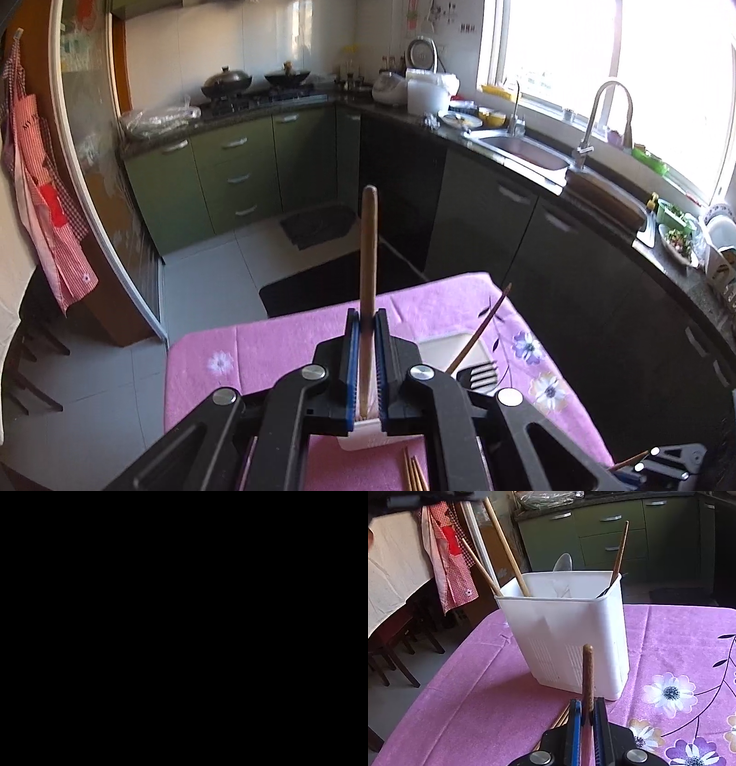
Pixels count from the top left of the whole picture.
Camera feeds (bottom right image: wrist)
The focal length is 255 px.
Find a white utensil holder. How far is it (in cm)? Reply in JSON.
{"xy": [564, 639], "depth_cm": 28.3}
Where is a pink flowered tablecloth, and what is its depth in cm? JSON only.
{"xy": [700, 639], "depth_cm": 38.7}
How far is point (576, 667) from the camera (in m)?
0.310
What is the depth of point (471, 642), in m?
0.531
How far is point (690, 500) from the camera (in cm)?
141.0
